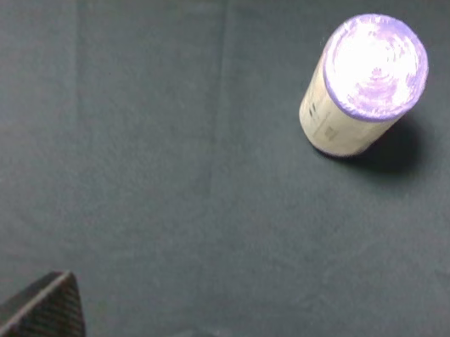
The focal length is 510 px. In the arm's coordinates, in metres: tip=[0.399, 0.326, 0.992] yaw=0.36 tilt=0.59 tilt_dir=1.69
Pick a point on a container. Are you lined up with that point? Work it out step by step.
Container: pixel (362, 87)
Where the gripper would land: (226, 275)
Gap right in the picture ~ 0.072 m
Gap up in the picture ~ 0.109 m
Picture right, in the arm's axes = (cos(yaw), sin(yaw)) = (cos(0.36), sin(0.36)) = (0.936, 0.352)
Picture up, in the arm's axes = (-sin(yaw), cos(yaw)) = (-0.352, 0.936)
Move = gap right * picture right + gap up * picture up = 0.072 * (0.936, 0.352) + 0.109 * (-0.352, 0.936) = (0.029, 0.127) m
New position = tip + move = (0.399, 0.326) + (0.029, 0.127) = (0.428, 0.453) m
Length of the move = sqrt(0.029**2 + 0.127**2) = 0.130 m
Lined up (within 0.02 m)? 0.130 >= 0.02, so no
